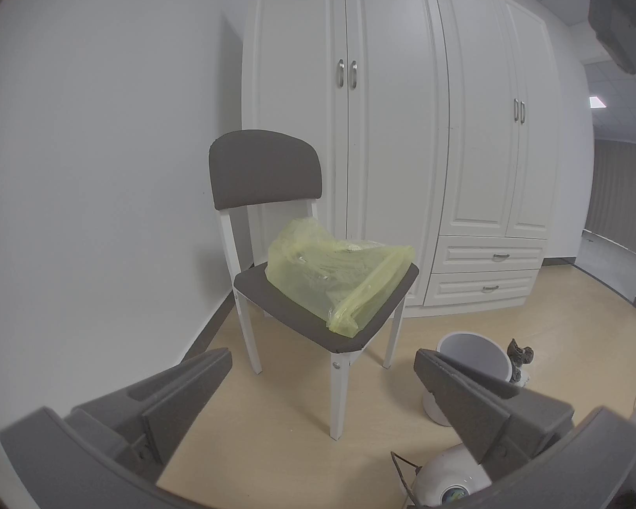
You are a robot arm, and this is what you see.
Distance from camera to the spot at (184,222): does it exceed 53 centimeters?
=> yes
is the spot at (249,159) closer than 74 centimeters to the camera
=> yes
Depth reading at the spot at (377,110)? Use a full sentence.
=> In this image, the depth of the spot at (377,110) is roughly 61.6 centimeters.
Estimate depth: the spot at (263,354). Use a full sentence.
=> The photo places the spot at (263,354) at a depth of 77.1 centimeters.
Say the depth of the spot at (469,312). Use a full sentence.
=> From the lens, the spot at (469,312) is about 93.4 centimeters away.
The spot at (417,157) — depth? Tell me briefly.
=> The spot at (417,157) is at a depth of 66.9 centimeters.
